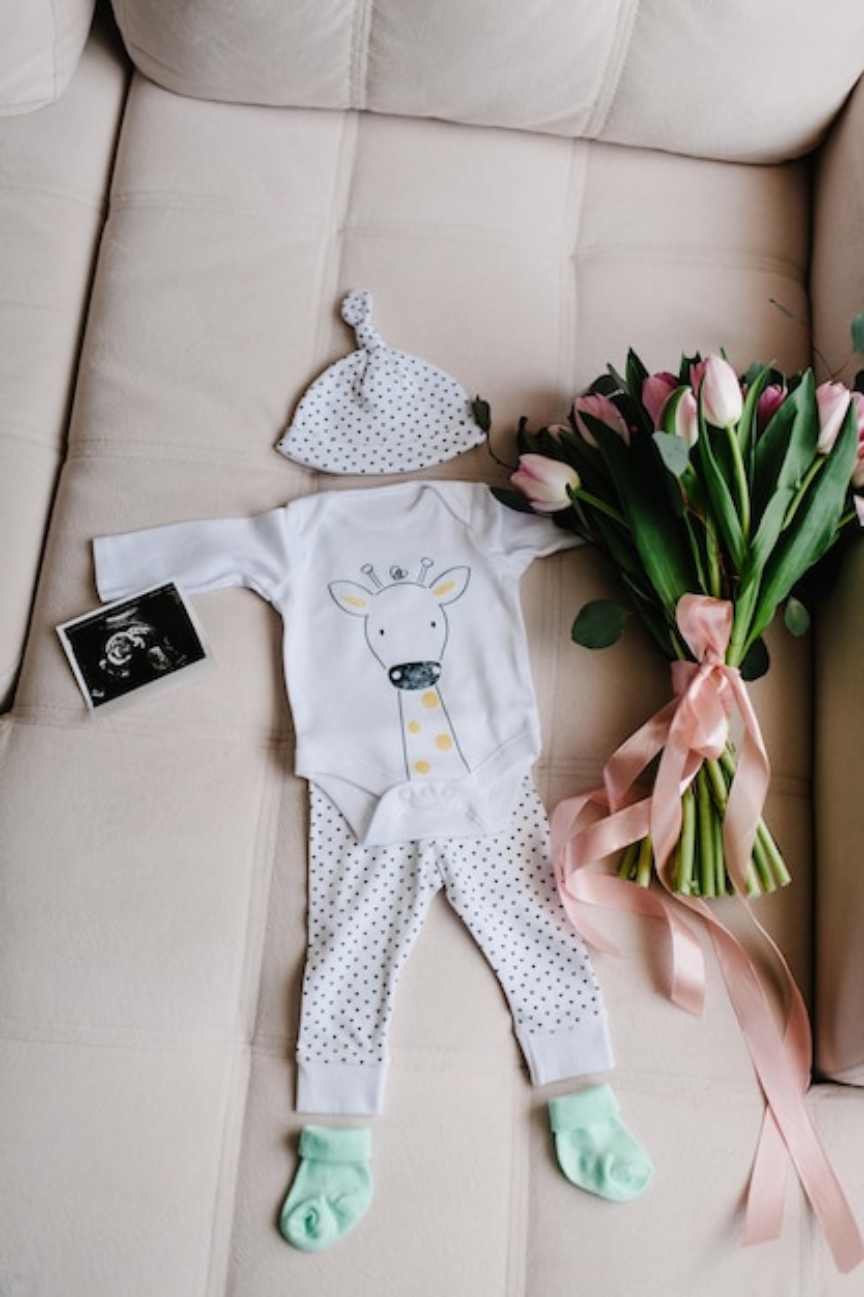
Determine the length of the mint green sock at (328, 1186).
0.09 m.

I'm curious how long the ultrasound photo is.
0.10 m.

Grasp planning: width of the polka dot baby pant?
0.20 m.

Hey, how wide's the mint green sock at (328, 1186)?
0.06 m.

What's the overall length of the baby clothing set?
0.70 m.

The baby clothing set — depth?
1.39 m.

